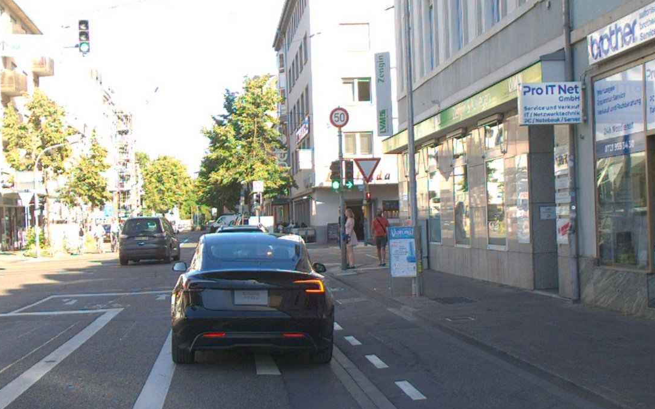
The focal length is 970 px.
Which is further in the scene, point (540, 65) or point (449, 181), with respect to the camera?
point (449, 181)

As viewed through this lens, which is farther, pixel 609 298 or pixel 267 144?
pixel 267 144

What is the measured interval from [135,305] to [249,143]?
42840mm

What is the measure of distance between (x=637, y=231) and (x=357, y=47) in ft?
147

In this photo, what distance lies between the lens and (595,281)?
1463 cm

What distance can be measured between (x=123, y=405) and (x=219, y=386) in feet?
4.11

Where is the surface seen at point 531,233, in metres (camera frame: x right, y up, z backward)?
(3.69, -0.50, -17.70)

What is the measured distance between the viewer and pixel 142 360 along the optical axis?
1151 centimetres

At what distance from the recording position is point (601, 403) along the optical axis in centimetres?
783

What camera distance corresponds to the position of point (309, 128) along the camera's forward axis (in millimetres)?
60077

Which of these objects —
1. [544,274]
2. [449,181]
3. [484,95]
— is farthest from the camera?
[449,181]

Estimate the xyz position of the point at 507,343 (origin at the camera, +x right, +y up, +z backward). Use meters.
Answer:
(2.07, -1.52, -11.13)

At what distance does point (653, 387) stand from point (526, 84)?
892cm

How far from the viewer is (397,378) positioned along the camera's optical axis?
993 cm

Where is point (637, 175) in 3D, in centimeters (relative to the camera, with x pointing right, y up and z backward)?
(468, 42, -1476)

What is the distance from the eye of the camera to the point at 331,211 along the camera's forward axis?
5792cm

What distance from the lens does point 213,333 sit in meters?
9.92

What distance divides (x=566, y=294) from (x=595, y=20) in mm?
4297

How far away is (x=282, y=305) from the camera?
32.7 feet

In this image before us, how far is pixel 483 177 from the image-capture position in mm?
20902

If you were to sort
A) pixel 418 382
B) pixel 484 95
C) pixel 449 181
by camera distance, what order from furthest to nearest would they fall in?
pixel 449 181 → pixel 484 95 → pixel 418 382

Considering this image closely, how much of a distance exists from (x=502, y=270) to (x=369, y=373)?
989cm

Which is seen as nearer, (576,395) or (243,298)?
(576,395)
